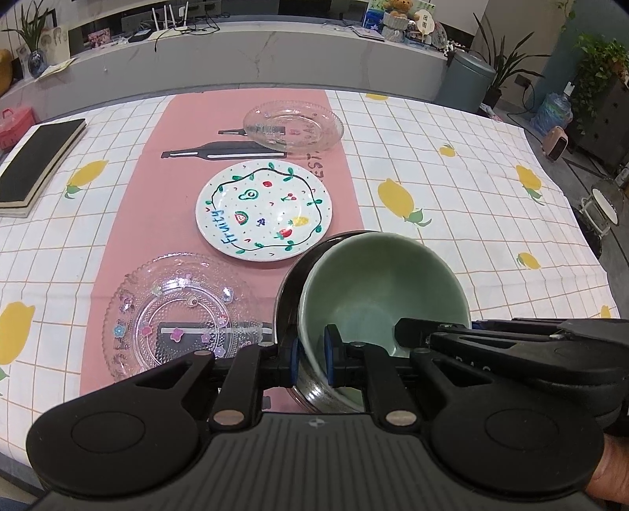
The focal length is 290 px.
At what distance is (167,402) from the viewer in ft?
0.20

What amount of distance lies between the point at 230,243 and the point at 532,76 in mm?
2644

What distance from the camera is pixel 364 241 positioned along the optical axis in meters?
0.16

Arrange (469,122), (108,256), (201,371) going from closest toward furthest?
(201,371) → (108,256) → (469,122)

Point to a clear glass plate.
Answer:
(177, 315)

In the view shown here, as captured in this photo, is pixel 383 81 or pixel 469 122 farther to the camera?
pixel 383 81

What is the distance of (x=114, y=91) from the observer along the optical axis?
1.11m

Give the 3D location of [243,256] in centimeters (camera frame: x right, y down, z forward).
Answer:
(-6.9, -0.6, 27.6)

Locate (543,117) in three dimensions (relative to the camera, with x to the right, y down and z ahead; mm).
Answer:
(1891, -1204, 1648)

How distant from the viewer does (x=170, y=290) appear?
0.835 feet

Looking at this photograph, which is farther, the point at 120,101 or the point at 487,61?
the point at 487,61

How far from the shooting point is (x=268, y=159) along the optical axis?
35.4 centimetres

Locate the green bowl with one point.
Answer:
(383,293)

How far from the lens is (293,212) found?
32.3 cm

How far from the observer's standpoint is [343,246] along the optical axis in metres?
0.15

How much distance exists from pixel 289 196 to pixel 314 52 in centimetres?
131.4

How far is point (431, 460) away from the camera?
1.75 inches

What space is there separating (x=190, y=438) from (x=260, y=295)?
8.72 inches

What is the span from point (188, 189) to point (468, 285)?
354mm

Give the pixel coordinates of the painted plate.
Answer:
[264, 210]
